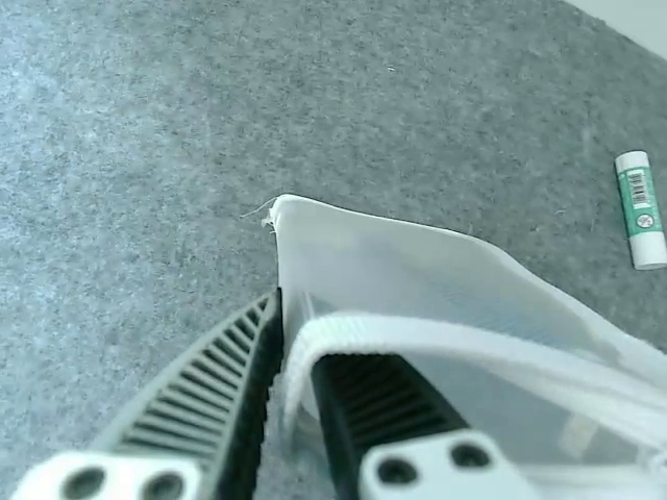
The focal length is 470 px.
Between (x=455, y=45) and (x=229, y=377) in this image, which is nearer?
(x=229, y=377)

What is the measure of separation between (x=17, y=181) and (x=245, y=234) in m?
0.14

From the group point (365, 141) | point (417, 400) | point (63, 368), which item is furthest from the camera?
point (365, 141)

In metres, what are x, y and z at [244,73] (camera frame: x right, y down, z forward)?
(-0.065, -0.132, 0.347)

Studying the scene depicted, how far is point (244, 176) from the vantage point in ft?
1.06

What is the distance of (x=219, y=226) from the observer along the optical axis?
1.015ft

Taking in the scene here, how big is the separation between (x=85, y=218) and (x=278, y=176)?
0.411 feet

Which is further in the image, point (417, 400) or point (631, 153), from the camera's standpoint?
point (631, 153)

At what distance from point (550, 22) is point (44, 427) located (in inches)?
19.31

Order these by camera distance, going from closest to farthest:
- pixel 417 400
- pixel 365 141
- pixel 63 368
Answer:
1. pixel 417 400
2. pixel 63 368
3. pixel 365 141

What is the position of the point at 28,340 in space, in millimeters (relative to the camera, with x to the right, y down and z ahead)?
(-174, 50, 269)

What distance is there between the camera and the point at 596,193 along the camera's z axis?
14.77 inches

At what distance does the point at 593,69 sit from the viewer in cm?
41.5

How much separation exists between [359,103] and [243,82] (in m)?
0.09

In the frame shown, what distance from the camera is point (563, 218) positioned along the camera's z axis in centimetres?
36.1

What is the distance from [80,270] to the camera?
28.7 cm

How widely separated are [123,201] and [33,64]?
0.12 metres

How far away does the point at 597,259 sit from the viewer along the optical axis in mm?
356

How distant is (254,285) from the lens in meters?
0.30

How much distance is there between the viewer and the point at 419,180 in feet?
1.14

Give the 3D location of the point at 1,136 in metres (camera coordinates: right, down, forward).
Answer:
(-0.213, -0.074, 0.303)

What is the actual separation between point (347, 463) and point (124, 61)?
341 millimetres
